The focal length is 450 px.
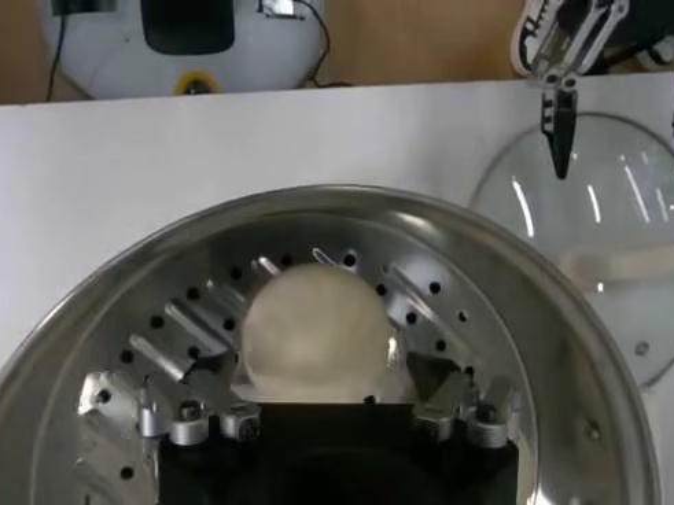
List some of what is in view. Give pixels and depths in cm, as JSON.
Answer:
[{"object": "perforated tray", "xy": [461, 330], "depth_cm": 27.2}]

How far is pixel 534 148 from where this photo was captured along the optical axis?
0.455 metres

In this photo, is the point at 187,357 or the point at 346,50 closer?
the point at 187,357

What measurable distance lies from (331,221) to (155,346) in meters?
0.114

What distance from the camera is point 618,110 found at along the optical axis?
18.91 inches

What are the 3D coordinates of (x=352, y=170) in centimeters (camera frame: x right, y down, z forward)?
(1.3, -7.4, 40.9)

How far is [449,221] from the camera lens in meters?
0.197

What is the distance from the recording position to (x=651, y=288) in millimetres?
484

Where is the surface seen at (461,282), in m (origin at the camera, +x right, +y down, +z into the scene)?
(0.073, 0.017, 0.270)

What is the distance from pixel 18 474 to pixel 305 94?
1.119 feet

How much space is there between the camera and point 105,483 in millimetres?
219

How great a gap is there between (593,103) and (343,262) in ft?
1.213

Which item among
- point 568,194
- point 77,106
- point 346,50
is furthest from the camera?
point 346,50

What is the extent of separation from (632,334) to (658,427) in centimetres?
10.5

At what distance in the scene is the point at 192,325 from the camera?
0.230m

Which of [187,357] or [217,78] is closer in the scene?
[187,357]

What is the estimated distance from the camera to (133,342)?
221 mm

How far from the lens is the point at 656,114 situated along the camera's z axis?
0.491 meters
